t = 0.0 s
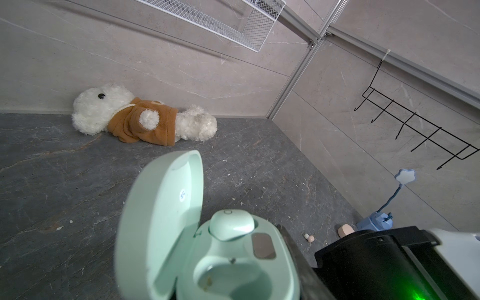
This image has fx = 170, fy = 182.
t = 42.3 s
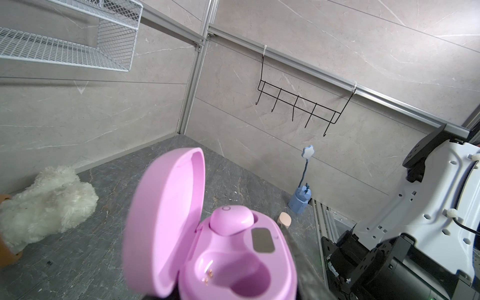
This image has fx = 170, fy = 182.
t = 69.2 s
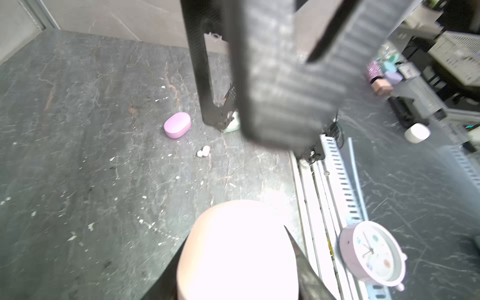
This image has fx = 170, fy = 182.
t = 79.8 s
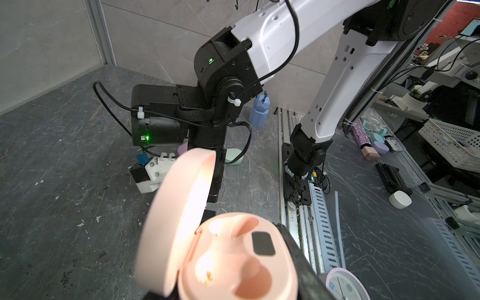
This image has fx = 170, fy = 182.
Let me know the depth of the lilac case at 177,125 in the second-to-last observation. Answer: About 14.1 inches
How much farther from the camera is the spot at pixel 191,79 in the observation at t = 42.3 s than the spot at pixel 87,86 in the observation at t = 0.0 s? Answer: 15.1 inches
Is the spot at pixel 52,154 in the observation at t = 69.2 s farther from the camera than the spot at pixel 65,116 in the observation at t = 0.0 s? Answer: No
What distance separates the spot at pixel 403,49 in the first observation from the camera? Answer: About 23.7 inches
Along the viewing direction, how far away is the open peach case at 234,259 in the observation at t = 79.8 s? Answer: About 2.5 inches
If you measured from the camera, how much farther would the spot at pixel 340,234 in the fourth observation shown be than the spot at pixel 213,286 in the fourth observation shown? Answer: About 13.3 inches
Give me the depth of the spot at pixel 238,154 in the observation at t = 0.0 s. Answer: About 23.5 inches
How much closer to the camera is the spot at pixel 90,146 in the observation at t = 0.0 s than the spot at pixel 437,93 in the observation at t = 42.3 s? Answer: 7.9 inches
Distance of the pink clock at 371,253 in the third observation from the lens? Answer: About 10.9 inches
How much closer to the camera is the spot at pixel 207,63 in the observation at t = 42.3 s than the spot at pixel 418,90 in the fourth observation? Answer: 7.8 inches
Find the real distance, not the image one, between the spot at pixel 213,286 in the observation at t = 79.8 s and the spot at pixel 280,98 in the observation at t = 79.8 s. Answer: About 28.0 inches
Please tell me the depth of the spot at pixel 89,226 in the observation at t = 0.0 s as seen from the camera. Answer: About 10.9 inches
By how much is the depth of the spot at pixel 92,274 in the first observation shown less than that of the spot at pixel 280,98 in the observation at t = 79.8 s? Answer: 18.4 inches
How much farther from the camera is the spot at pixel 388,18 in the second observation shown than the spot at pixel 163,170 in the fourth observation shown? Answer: 11.2 inches
